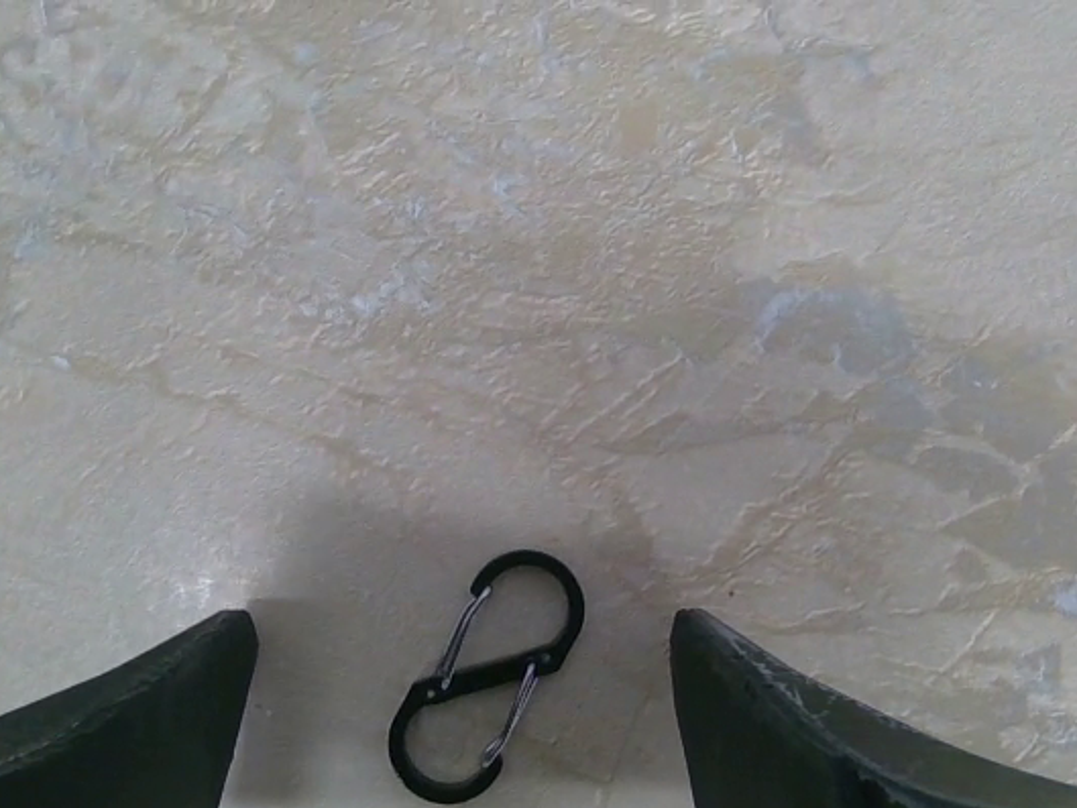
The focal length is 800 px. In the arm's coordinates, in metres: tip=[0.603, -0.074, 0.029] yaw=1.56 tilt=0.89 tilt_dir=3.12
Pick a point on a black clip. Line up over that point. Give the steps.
Black clip: pixel (538, 662)
Going straight down, the gripper lands at: (461, 626)
Offset right in the image ~ 0.015 m
Offset up in the image ~ -0.006 m
Image right, in the arm's axes = (cos(yaw), sin(yaw)) = (cos(1.56), sin(1.56)) = (0.011, 1.000)
Image up, in the arm's axes = (-sin(yaw), cos(yaw)) = (-1.000, 0.011)
Move = offset right * image right + offset up * image up = 0.015 * (0.011, 1.000) + (-0.006) * (-1.000, 0.011) = (0.006, 0.015) m
Goal = tip + move = (0.603, -0.074) + (0.006, 0.015) = (0.609, -0.059) m
Length of the move = sqrt(0.006**2 + 0.015**2) = 0.016 m
Lined up already (within 0.02 m)? 0.016 < 0.02, so yes
